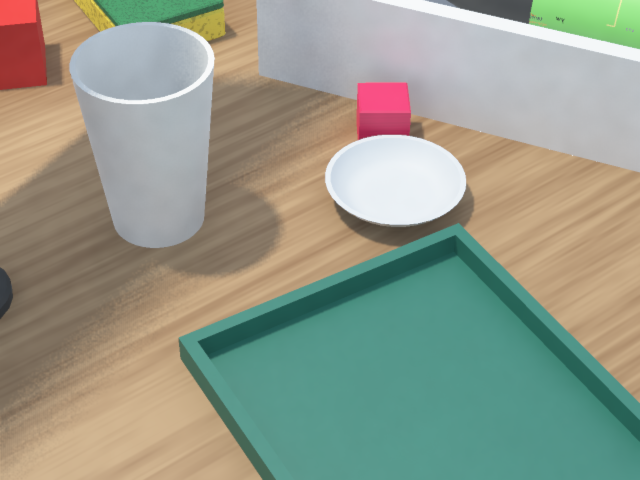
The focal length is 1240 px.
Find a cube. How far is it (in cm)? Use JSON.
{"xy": [383, 109], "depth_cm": 72.7}
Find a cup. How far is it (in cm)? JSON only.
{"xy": [152, 133], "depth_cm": 61.8}
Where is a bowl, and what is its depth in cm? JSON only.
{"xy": [395, 180], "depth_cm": 72.0}
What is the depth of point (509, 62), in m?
0.722
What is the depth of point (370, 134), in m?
0.737
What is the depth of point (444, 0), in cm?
86.8
